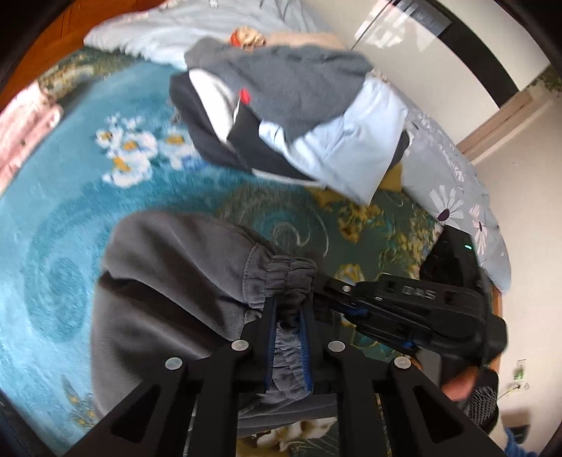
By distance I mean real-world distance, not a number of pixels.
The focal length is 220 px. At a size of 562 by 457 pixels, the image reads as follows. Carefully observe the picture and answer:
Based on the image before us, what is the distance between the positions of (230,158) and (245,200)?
0.062 metres

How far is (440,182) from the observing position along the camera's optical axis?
0.446m

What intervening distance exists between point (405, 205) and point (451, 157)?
1.596ft

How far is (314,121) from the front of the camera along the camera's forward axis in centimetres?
23.0

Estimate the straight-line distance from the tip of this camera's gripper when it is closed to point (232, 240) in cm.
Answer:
5.2

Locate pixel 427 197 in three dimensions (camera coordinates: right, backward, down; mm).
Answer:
(343, -421, -114)

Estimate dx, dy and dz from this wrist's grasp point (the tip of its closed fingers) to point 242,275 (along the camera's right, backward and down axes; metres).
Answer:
(-0.025, 0.000, -0.016)

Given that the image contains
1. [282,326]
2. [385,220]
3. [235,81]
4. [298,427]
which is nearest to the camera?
[282,326]

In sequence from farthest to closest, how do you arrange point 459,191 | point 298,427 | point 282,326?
point 459,191 → point 298,427 → point 282,326

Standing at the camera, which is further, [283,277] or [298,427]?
[298,427]

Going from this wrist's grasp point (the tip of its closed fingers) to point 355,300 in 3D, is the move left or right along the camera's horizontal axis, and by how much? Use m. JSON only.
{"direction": "right", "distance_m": 0.044}

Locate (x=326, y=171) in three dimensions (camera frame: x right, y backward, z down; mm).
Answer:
(57, -274, -100)

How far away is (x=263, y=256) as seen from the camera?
13.4 centimetres

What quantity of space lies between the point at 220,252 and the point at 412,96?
1491 millimetres

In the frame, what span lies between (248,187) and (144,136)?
7.50 inches

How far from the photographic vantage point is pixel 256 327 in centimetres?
9.6

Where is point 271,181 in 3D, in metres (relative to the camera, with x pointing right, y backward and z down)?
(-0.017, -0.295, -0.090)

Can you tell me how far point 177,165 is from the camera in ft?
0.831

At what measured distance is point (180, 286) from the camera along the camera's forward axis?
13.4 centimetres

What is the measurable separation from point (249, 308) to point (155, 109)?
14.87 inches

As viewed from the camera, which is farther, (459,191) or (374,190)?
(459,191)

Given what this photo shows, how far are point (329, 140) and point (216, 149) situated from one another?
151mm

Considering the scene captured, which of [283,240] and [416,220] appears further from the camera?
[416,220]

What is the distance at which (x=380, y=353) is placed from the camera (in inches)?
10.58

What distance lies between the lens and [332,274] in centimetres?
27.6

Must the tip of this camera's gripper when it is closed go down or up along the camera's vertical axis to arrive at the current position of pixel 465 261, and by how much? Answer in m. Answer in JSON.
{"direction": "up", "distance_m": 0.025}

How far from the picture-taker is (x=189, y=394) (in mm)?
59
